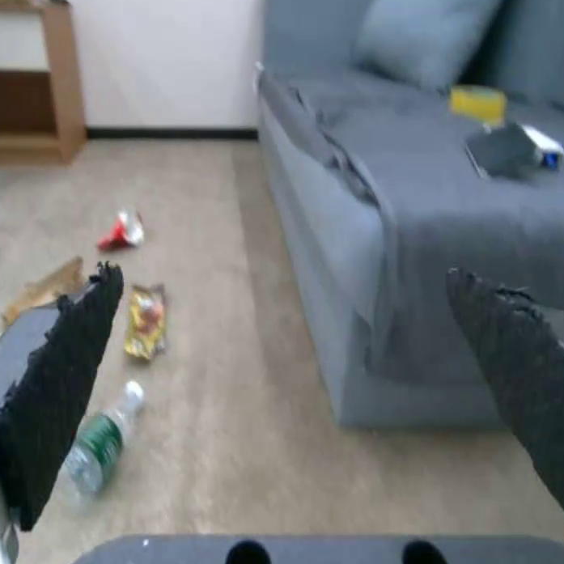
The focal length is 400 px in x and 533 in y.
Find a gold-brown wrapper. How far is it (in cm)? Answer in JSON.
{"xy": [145, 320], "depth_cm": 85.0}
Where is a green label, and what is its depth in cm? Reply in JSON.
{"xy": [99, 446], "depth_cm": 54.7}
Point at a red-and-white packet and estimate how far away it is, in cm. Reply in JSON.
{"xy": [123, 230], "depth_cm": 107.9}
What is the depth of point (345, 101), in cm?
92.9
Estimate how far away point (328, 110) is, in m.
0.82
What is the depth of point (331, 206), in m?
0.60
